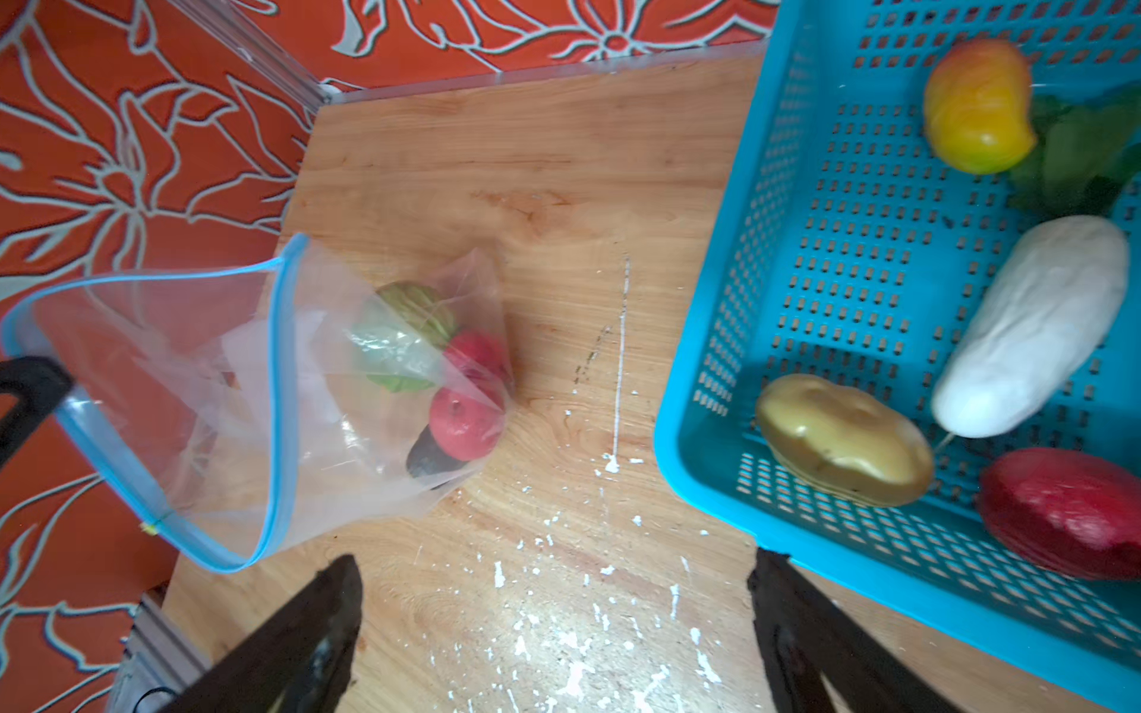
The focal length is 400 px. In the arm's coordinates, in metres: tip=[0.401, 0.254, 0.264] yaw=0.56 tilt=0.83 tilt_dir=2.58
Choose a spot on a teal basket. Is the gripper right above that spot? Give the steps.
Teal basket: pixel (697, 396)
Where the gripper would land: (688, 492)
Gap right in the image ≈ 0.021 m
Gap up in the image ≈ 0.059 m
Image right, in the arm's axes = (cos(yaw), sin(yaw)) = (cos(0.56), sin(0.56)) = (0.847, 0.531)
Image up, in the arm's axes = (-sin(yaw), cos(yaw)) = (-0.531, 0.847)
Move = gap right × image right + gap up × image up = 0.021 × (0.847, 0.531) + 0.059 × (-0.531, 0.847) = (-0.014, 0.061) m
Goal = tip + move = (0.401, 0.254) + (-0.014, 0.061) = (0.387, 0.315) m
Length of the move = √((-0.014)² + 0.061²) = 0.063 m
Lined up (within 0.02 m)? 0.063 ≥ 0.02, so no
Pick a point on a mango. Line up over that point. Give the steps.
Mango: pixel (975, 104)
Where the gripper would land: (688, 492)
Gap right in the image ≈ 0.195 m
Gap up in the image ≈ 0.219 m
Image right, in the arm's axes = (cos(yaw), sin(yaw)) = (cos(0.56), sin(0.56)) = (0.847, 0.531)
Image up, in the arm's axes = (-sin(yaw), cos(yaw)) = (-0.531, 0.847)
Move = gap right × image right + gap up × image up = 0.195 × (0.847, 0.531) + 0.219 × (-0.531, 0.847) = (0.049, 0.289) m
Goal = tip + move = (0.401, 0.254) + (0.049, 0.289) = (0.450, 0.543) m
Length of the move = √(0.049² + 0.289²) = 0.293 m
Already lined up (within 0.02 m)? 0.293 ≥ 0.02, so no
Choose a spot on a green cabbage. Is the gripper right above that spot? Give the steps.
Green cabbage: pixel (419, 305)
Where the gripper would land: (688, 492)
Gap right in the image ≈ -0.210 m
Gap up in the image ≈ 0.151 m
Image right, in the arm's axes = (cos(yaw), sin(yaw)) = (cos(0.56), sin(0.56)) = (0.847, 0.531)
Image up, in the arm's axes = (-sin(yaw), cos(yaw)) = (-0.531, 0.847)
Move = gap right × image right + gap up × image up = -0.210 × (0.847, 0.531) + 0.151 × (-0.531, 0.847) = (-0.258, 0.016) m
Goal = tip + move = (0.401, 0.254) + (-0.258, 0.016) = (0.143, 0.270) m
Length of the move = √((-0.258)² + 0.016²) = 0.258 m
Lined up (within 0.02 m)? 0.258 ≥ 0.02, so no
